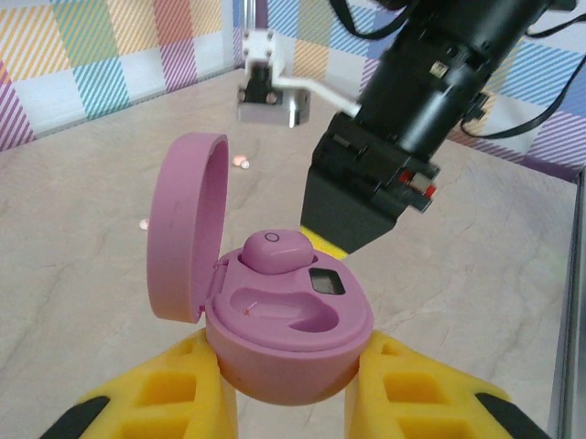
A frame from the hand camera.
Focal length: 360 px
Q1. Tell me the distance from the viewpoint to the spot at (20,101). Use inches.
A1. 20.5 in

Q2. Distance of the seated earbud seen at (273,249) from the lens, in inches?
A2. 3.8 in

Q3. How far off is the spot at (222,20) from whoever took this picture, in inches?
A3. 30.8 in

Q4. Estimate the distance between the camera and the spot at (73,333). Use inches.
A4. 12.2 in

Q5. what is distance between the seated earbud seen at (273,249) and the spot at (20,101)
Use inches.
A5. 23.7 in

